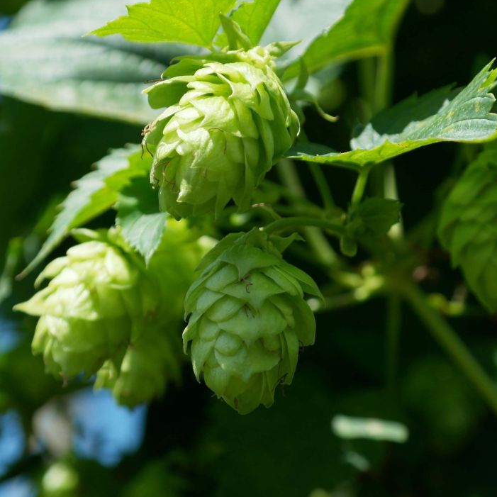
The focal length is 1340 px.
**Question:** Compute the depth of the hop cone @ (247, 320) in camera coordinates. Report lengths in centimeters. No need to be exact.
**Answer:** 27

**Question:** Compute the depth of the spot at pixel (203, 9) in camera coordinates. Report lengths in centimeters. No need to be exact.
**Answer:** 29

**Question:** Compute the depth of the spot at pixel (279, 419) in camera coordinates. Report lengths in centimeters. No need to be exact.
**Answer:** 39

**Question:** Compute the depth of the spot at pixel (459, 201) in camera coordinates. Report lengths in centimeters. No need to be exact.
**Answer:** 31

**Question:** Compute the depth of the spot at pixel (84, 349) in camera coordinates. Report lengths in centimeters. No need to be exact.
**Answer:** 30

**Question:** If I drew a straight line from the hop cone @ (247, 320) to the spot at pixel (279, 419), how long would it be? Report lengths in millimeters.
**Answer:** 133

